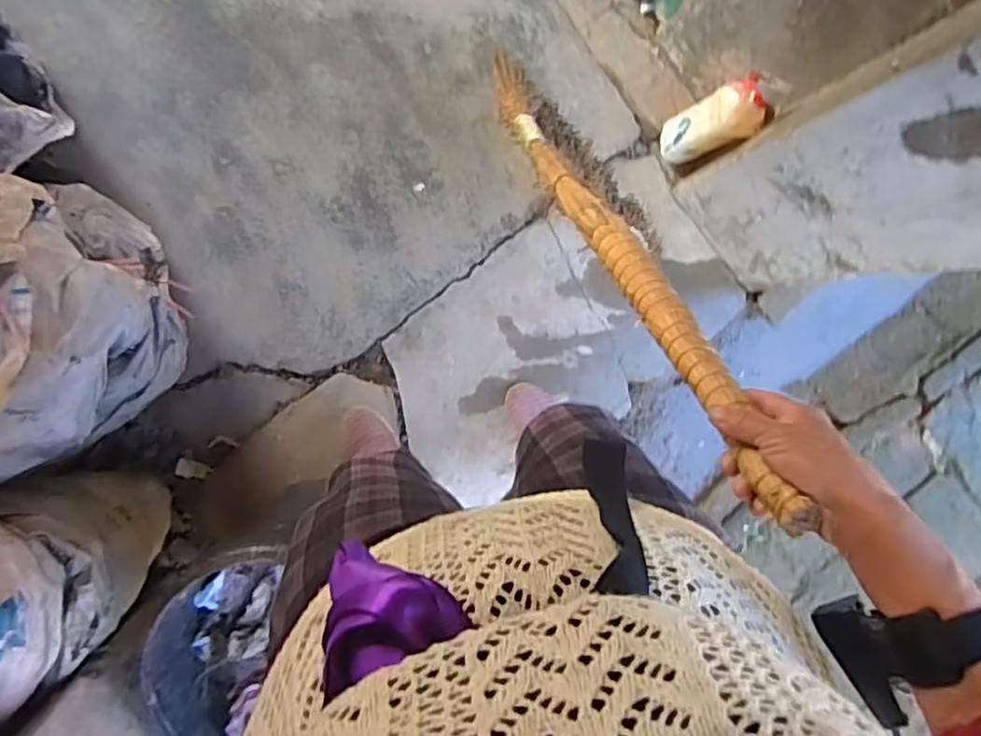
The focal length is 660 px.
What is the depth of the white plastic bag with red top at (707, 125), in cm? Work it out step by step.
Edge pixels: (658, 149), (767, 100)
Actual span ~ 20.9 cm
Span in the image = sqrt((767 - 658)**2 + (149 - 100)**2) = 120 px
Distance from the camera = focal length * actual span / span in the image = 660 * 20.9 / 120 = 114.9 cm
